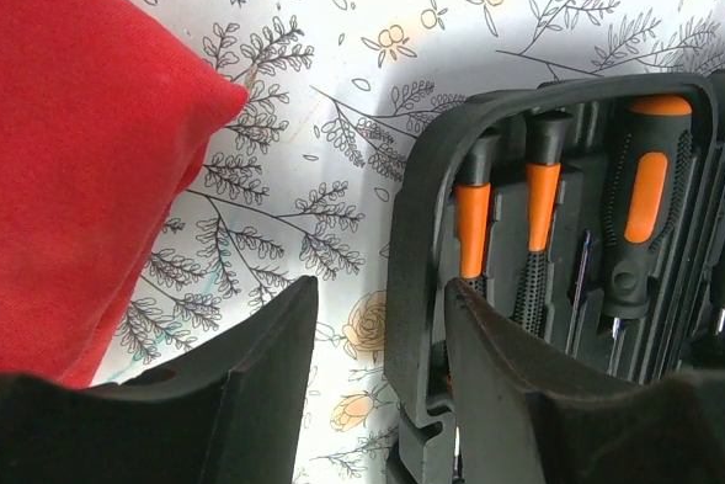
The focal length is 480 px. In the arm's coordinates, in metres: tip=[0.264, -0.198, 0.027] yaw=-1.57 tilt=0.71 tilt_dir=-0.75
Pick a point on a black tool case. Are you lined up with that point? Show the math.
Black tool case: at (425, 483)
Spot straight below the gripper: (351, 264)
Offset right in the picture ≈ 0.013 m
Offset up in the picture ≈ -0.082 m
Picture right, in the arm's axes = (cos(yaw), sin(yaw)) = (cos(-1.57), sin(-1.57)) = (0.001, -1.000)
Picture up, in the arm's axes = (-sin(yaw), cos(yaw)) = (1.000, 0.001)
Move = offset right × picture right + offset up × picture up = 0.013 × (0.001, -1.000) + (-0.082) × (1.000, 0.001) = (-0.082, -0.013) m
Target = tip + move = (0.264, -0.198) + (-0.082, -0.013) = (0.182, -0.211) m
Length of the move = √((-0.082)² + (-0.013)²) = 0.083 m
Lined up (within 0.02 m)? 0.083 ≥ 0.02, so no
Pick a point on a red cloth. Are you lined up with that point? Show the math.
Red cloth: at (110, 110)
Spot straight below the gripper: (351, 264)
Offset right in the picture ≈ -0.063 m
Offset up in the picture ≈ 0.060 m
Picture right, in the arm's axes = (cos(yaw), sin(yaw)) = (cos(-1.57), sin(-1.57)) = (0.001, -1.000)
Picture up, in the arm's axes = (-sin(yaw), cos(yaw)) = (1.000, 0.001)
Move = offset right × picture right + offset up × picture up = -0.063 × (0.001, -1.000) + 0.060 × (1.000, 0.001) = (0.060, 0.063) m
Target = tip + move = (0.264, -0.198) + (0.060, 0.063) = (0.324, -0.135) m
Length of the move = √(0.060² + 0.063²) = 0.087 m
Lined up (within 0.02 m)? 0.087 ≥ 0.02, so no
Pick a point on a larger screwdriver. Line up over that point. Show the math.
Larger screwdriver: at (651, 159)
Spot straight below the gripper: (351, 264)
Offset right in the picture ≈ 0.110 m
Offset up in the picture ≈ 0.030 m
Picture right, in the arm's axes = (cos(yaw), sin(yaw)) = (cos(-1.57), sin(-1.57)) = (0.001, -1.000)
Picture up, in the arm's axes = (-sin(yaw), cos(yaw)) = (1.000, 0.001)
Move = offset right × picture right + offset up × picture up = 0.110 × (0.001, -1.000) + 0.030 × (1.000, 0.001) = (0.030, -0.110) m
Target = tip + move = (0.264, -0.198) + (0.030, -0.110) = (0.294, -0.308) m
Length of the move = √(0.030² + (-0.110)²) = 0.114 m
Lined up to begin with (within 0.02 m)? 0.114 ≥ 0.02, so no
